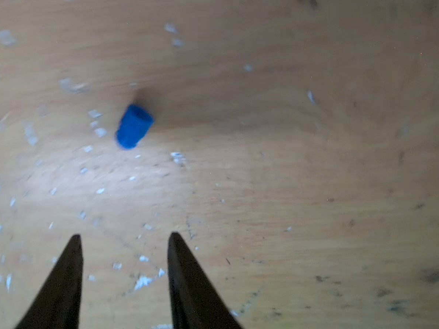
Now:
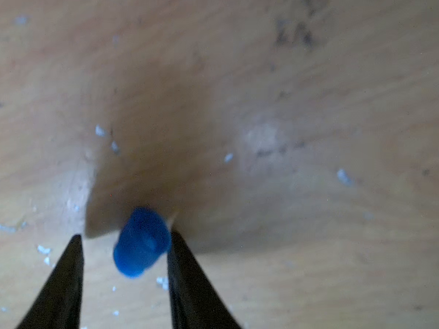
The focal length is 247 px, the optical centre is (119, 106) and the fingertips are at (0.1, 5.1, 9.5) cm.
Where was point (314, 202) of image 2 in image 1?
[289, 111]
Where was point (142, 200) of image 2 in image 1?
[181, 87]
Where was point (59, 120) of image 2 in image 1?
[145, 13]
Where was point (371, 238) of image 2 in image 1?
[316, 144]
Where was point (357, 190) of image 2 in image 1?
[315, 108]
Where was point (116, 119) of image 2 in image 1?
[185, 23]
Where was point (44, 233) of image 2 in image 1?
[101, 99]
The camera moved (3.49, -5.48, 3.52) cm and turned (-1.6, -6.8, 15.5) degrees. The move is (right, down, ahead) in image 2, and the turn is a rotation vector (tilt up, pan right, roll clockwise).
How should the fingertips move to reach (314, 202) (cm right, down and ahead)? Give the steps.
Same point in image 1: (289, 111)
Lens distortion: small
Corrected for the turn = (289, 111) rotated by (1.6, 6.8, -15.5) degrees = (330, 50)
Shift in y = 50 - 202 = -152 px
Pixels from centre = 50 - 106 = -56 px
Depth = (focal length * move down - pixels from centre * move ahead) / shift = (247 * (-5.48) - (-56) * 3.52) / (-152) = (-1353.56 - (-197.12)) / (-152) = -1156.44 / (-152) = 7.6 cm
Right of the camera ~ 6.0 cm
Down from the camera ~ 2.7 cm
Offset = (right, down, depth) - fingertips = (6.0, 2.7, 7.6) - (0.1, 5.1, 9.5) = (5.9, -2.4, -1.9) cm
Between the fingers? no
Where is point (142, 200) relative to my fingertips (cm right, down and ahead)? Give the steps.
Same point in image 1: (181, 87)
Lens distortion: small
Corrected for the turn = (181, 87) rotated by (1.6, 6.8, -15.5) degrees = (204, 59)
Shift in y = 59 - 200 = -141 px
Pixels from centre = 59 - 106 = -47 px
Depth = (focal length * move down - pixels from centre * move ahead) / shift = (247 * (-5.48) - (-47) * 3.52) / (-141) = (-1353.56 - (-165.44)) / (-141) = -1188.12 / (-141) = 8.4 cm
Right of the camera ~ 0.8 cm
Down from the camera ~ 3.0 cm
Offset = (right, down, depth) - fingertips = (0.8, 3.0, 8.4) - (0.1, 5.1, 9.5) = (0.7, -2.1, -1.1) cm
Between the fingers? no
